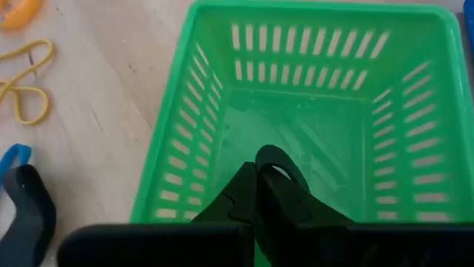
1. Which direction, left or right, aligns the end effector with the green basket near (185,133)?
Compared with the jaws, the green basket near (185,133) is off to the left.
